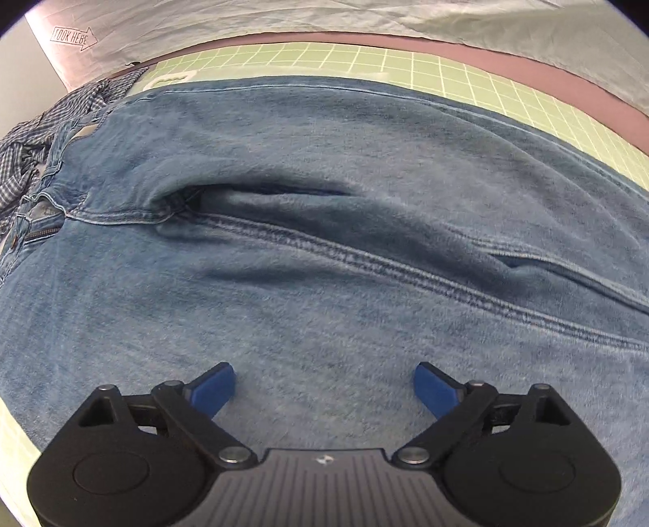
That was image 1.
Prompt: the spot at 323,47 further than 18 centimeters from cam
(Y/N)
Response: Y.

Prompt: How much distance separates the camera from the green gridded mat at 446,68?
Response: 31.3 centimeters.

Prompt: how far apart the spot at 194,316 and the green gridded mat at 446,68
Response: 44.0 centimeters.

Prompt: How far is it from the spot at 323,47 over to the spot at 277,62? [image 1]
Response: 8.2 centimeters.

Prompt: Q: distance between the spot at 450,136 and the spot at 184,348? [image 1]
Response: 26.3 centimeters.

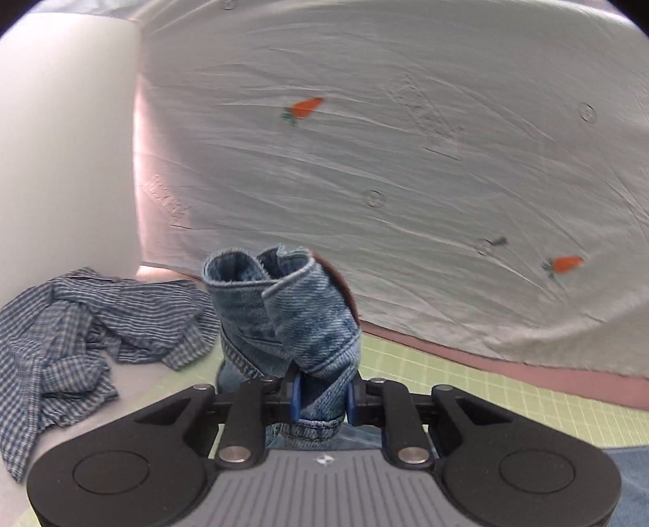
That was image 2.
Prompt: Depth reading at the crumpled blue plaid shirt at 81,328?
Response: 34.5 centimeters.

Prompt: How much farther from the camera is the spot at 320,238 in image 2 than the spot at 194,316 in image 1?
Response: 34.5 centimeters.

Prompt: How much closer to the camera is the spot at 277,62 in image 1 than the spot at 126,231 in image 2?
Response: 20.0 centimeters.

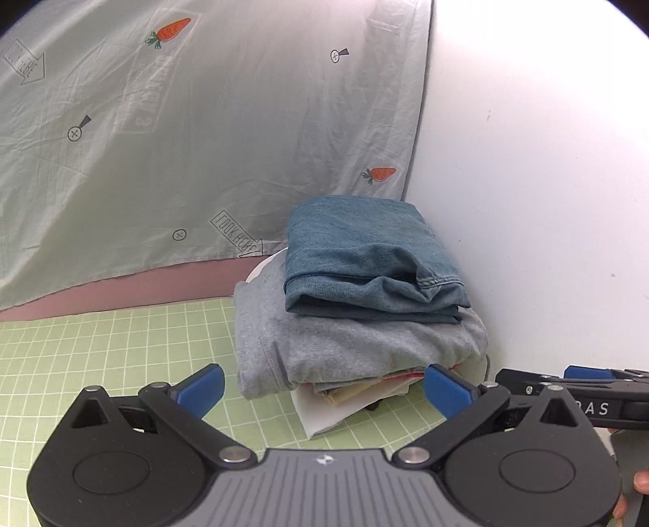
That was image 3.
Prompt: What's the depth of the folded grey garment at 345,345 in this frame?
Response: 31.5 centimeters.

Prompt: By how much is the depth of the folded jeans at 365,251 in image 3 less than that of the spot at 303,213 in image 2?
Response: 17.3 centimeters.

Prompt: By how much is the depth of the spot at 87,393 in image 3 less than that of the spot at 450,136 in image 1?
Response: 15.1 centimeters.

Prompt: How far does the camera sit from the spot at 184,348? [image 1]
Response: 16.0 centimeters.

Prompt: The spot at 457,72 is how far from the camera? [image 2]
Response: 30.1 centimeters.

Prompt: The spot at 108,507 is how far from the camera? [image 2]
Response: 3.5 centimeters.

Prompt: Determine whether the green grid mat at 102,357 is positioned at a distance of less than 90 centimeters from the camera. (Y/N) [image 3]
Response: Y.

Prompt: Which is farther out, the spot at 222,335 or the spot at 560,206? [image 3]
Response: The spot at 222,335.

